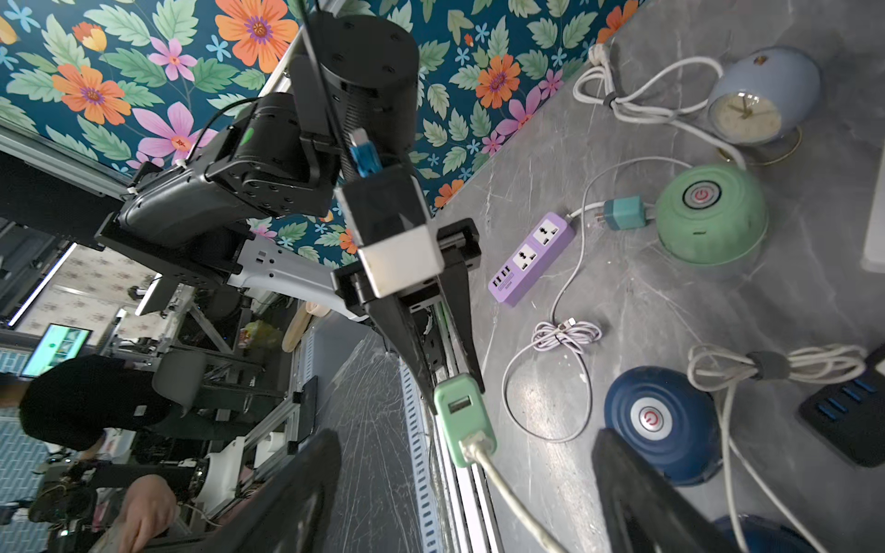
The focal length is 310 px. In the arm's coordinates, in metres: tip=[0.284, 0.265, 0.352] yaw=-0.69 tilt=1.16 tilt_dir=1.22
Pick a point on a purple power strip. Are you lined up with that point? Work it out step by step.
Purple power strip: pixel (542, 246)
Going straight down, the gripper lands at: (660, 475)
Error right in the picture ~ -0.070 m
Error up in the picture ~ 0.287 m
Picture right, in the arm's axes = (cos(yaw), sin(yaw)) = (cos(-0.69), sin(-0.69)) = (0.771, -0.637)
Picture up, in the arm's axes = (-sin(yaw), cos(yaw)) = (0.637, 0.771)
Move = error right * picture right + error up * picture up = -0.070 * (0.771, -0.637) + 0.287 * (0.637, 0.771) = (0.129, 0.266) m
Target = tip + move = (0.284, 0.265) + (0.129, 0.266) = (0.413, 0.531) m
Distance to move = sqrt(0.129**2 + 0.266**2) = 0.296 m
Lined up (within 0.02 m)? 0.296 >= 0.02, so no
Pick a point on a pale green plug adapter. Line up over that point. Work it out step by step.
Pale green plug adapter: pixel (459, 404)
Going straight down, the gripper lands at: (660, 475)
Error right in the picture ~ -0.049 m
Error up in the picture ~ 0.027 m
Picture right, in the arm's axes = (cos(yaw), sin(yaw)) = (cos(-0.69), sin(-0.69)) = (0.771, -0.637)
Picture up, in the arm's axes = (-sin(yaw), cos(yaw)) = (0.637, 0.771)
Move = error right * picture right + error up * picture up = -0.049 * (0.771, -0.637) + 0.027 * (0.637, 0.771) = (-0.021, 0.052) m
Target = tip + move = (0.284, 0.265) + (-0.021, 0.052) = (0.263, 0.317) m
Distance to move = sqrt((-0.021)**2 + 0.052**2) = 0.056 m
Already lined up (within 0.02 m)? 0.056 >= 0.02, so no
